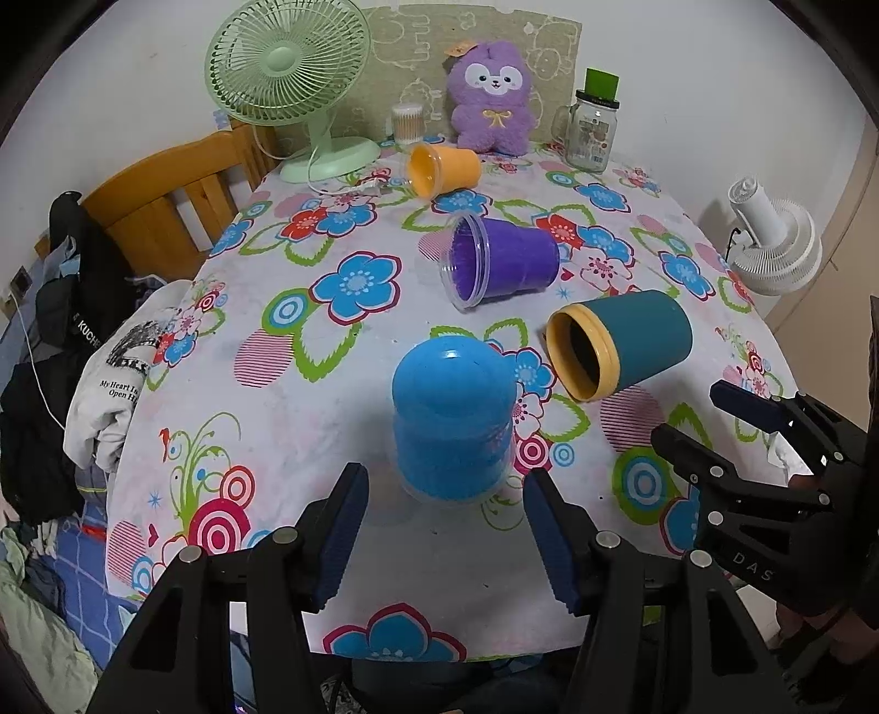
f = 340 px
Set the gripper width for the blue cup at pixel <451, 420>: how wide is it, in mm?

48 mm

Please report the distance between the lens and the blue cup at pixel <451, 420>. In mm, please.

132 mm

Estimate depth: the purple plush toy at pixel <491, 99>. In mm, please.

382 mm

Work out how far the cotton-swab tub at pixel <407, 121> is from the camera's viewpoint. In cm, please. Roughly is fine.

45 cm

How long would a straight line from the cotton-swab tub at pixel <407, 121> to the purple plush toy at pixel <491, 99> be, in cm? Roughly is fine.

15 cm

